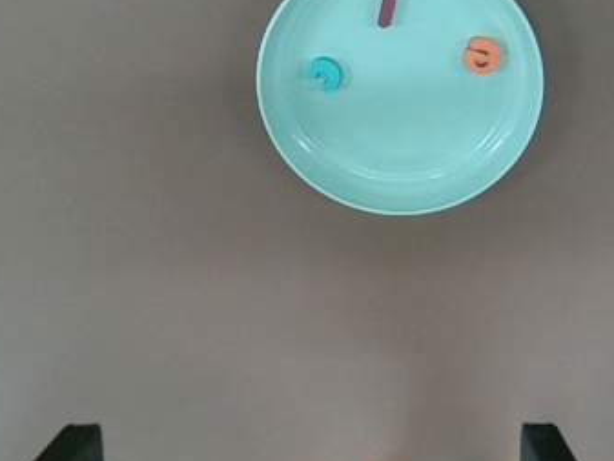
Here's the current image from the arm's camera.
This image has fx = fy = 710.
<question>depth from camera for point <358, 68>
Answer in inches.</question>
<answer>19.3</answer>
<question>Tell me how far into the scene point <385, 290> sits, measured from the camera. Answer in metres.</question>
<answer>0.604</answer>
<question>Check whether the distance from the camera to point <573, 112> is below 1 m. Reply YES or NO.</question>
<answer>YES</answer>
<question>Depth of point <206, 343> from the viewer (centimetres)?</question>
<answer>66.8</answer>
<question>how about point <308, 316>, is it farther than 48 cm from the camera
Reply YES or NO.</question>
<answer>YES</answer>
